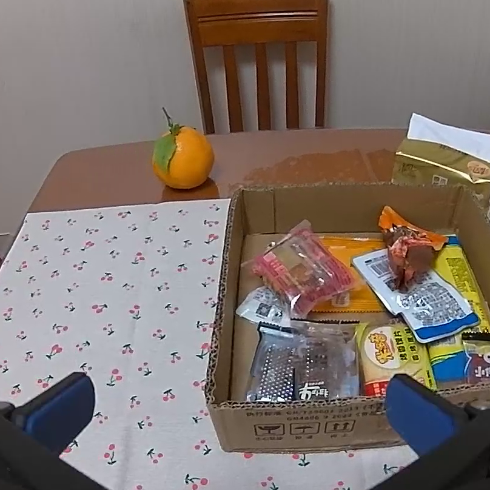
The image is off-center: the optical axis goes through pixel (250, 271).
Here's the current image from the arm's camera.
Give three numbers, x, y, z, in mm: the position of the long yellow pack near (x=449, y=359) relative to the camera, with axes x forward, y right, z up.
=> (335, 170, -73)
